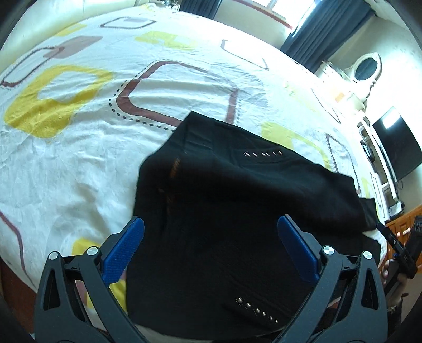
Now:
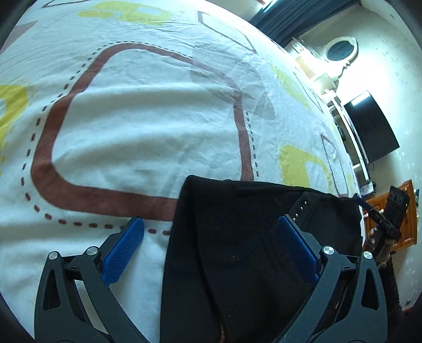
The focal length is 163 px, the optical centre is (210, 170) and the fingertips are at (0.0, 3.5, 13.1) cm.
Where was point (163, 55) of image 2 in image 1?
[190, 68]
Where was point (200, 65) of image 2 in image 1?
[212, 74]
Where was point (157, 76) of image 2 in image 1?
[184, 77]
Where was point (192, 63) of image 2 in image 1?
[207, 73]
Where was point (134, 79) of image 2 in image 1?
[172, 77]
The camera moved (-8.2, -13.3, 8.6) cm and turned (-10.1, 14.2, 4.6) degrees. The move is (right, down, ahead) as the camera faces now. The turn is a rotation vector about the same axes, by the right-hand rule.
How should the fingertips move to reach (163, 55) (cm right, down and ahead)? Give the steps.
Same point in image 1: (190, 68)
Lens distortion: too large to triangulate
Depth ≈ 17.4 cm
Right of the camera ≈ -6.3 cm
Down from the camera ≈ -15.6 cm
Offset = (right, down, depth) - fingertips = (-6.3, -15.6, 17.4) - (0.0, 3.5, 13.1) = (-6.3, -19.1, 4.3) cm
Between the fingers? no
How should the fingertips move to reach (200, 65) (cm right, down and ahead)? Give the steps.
Same point in image 1: (212, 74)
Lens distortion: significant, but it mostly cancels in the depth
Without the rotation = (212, 74) rotated by (10.1, -14.2, -4.6) degrees = (158, 27)
Disparity in x = 158 - 200 = -42 px
Pixels from centre = 158 - 210 = -52 px
Depth = (focal length · move right - pixels from centre · move ahead) / disparity = (163 · (-8.2) - (-52) · 8.6) / (-42) = (-1336.6 - (-447.2)) / (-42) = -889.4 / (-42) = 21.2 cm
Right of the camera ≈ -1.6 cm
Down from the camera ≈ -16.1 cm
Offset = (right, down, depth) - fingertips = (-1.6, -16.1, 21.2) - (0.0, 3.5, 13.1) = (-1.6, -19.6, 8.1) cm
Between the fingers? no
